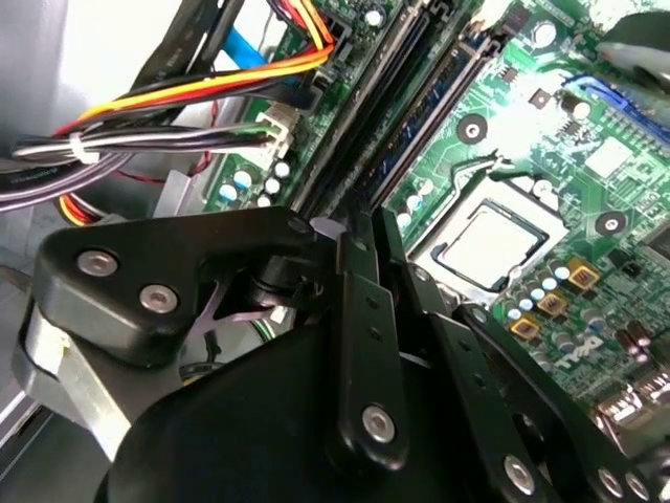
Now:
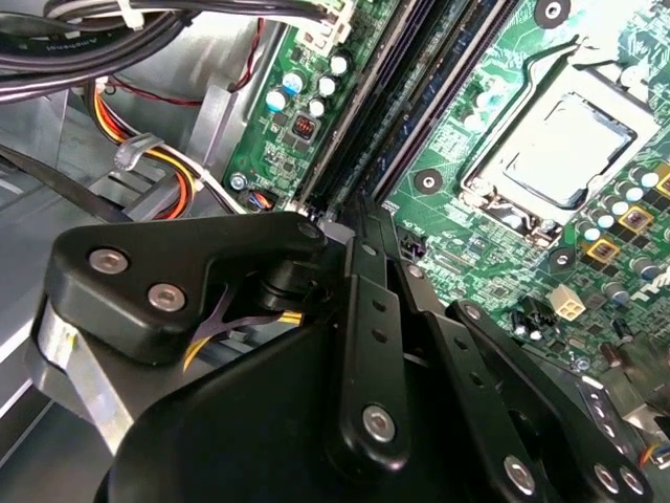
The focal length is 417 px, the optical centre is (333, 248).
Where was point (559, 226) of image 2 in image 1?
[486, 305]
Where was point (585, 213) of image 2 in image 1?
[510, 294]
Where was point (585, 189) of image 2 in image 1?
[507, 277]
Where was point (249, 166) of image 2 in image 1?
hidden
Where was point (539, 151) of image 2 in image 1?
[465, 244]
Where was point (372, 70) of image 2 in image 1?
[310, 177]
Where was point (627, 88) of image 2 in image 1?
[539, 197]
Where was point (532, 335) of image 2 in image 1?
hidden
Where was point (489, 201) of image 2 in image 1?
hidden
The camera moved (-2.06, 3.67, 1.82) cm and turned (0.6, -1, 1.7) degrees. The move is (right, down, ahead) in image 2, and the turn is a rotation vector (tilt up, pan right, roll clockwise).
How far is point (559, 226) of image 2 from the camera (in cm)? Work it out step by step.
Same point in image 1: (486, 305)
Lens distortion: small
Without the rotation = (486, 305) rotated by (-0.6, 1, -1.7) degrees = (496, 305)
Shift in y = 305 - 226 = 79 px
Pixels from centre = 305 - 248 = 57 px
Depth = (focal length * move down - pixels from centre * move ahead) / shift = (417 * 3.67 - 57 * 1.82) / 79 = (1530.39 - 103.74) / 79 = 1426.65 / 79 = 18.1 cm
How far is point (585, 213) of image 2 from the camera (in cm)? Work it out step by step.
Same point in image 1: (510, 294)
Lens distortion: small
Without the rotation = (510, 294) rotated by (-0.6, 1, -1.7) degrees = (520, 293)
Shift in y = 293 - 213 = 80 px
Pixels from centre = 293 - 248 = 45 px
Depth = (focal length * move down - pixels from centre * move ahead) / shift = (417 * 3.67 - 45 * 1.82) / 80 = (1530.39 - 81.9) / 80 = 1448.49 / 80 = 18.1 cm
